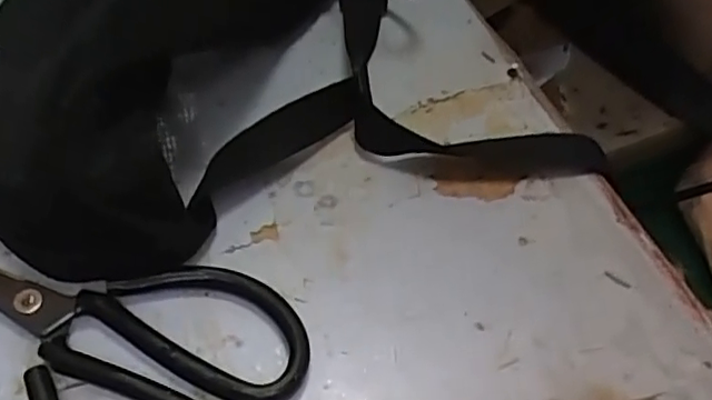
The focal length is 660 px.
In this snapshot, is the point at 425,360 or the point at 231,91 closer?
the point at 425,360

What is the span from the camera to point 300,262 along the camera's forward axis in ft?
0.973

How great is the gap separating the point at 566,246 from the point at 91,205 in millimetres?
207

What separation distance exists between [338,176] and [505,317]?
101mm

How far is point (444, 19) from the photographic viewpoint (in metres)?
0.405

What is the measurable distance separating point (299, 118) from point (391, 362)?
12.7 cm

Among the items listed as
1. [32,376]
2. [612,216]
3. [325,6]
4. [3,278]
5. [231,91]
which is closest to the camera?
[32,376]

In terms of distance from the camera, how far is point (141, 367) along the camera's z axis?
0.263 meters

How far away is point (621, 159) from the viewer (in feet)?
3.831

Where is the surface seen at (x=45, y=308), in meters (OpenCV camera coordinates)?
(-0.130, 0.046, 0.267)

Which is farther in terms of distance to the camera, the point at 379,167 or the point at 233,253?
the point at 379,167

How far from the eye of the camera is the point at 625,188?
1.161 meters

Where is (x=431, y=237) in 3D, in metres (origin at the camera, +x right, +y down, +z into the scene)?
(0.034, 0.017, 0.309)

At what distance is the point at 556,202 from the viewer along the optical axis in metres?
0.323

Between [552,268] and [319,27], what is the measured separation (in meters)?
0.193

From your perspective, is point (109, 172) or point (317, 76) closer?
point (109, 172)

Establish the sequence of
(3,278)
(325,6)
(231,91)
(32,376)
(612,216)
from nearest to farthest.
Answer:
1. (32,376)
2. (3,278)
3. (612,216)
4. (231,91)
5. (325,6)

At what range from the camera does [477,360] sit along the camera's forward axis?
0.896 ft

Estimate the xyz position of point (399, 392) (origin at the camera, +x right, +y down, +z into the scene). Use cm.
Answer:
(1.7, 7.5, 26.3)

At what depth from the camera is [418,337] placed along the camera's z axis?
277mm

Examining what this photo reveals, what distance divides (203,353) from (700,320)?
20.4cm

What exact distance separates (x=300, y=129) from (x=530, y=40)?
3.145ft

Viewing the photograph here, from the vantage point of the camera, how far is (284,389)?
9.93 inches
